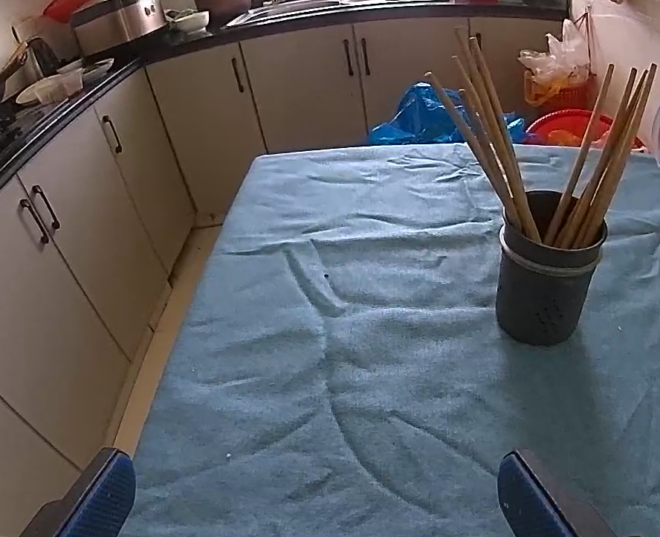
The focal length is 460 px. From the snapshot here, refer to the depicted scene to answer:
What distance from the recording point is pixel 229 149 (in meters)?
1.651

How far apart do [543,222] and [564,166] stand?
10.89 inches

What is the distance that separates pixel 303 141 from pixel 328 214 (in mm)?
1160

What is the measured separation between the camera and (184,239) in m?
1.749

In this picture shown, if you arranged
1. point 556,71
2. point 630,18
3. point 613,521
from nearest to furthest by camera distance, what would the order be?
point 613,521 < point 630,18 < point 556,71

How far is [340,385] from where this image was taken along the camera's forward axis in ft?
1.128

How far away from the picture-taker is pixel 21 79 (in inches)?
53.18

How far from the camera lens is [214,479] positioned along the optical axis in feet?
0.958

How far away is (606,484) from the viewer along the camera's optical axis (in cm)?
24.8

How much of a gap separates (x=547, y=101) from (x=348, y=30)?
0.646m

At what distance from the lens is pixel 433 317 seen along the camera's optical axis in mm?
385

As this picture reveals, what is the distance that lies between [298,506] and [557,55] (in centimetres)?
129.0

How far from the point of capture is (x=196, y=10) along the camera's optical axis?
162.4 cm

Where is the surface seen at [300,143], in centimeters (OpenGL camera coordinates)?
(-10.4, 45.3, -161.5)

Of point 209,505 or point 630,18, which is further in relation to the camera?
point 630,18

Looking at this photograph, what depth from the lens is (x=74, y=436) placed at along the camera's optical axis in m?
0.970

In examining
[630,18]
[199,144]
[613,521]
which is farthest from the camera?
[199,144]

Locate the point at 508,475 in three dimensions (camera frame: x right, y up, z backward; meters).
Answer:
(0.046, -0.052, -0.102)

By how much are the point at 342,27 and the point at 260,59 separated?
0.290 metres

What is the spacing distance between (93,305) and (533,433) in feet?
3.782

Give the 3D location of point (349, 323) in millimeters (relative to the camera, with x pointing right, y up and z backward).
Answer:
(17, -47, -391)

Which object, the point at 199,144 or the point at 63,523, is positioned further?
the point at 199,144

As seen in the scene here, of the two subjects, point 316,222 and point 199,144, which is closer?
point 316,222
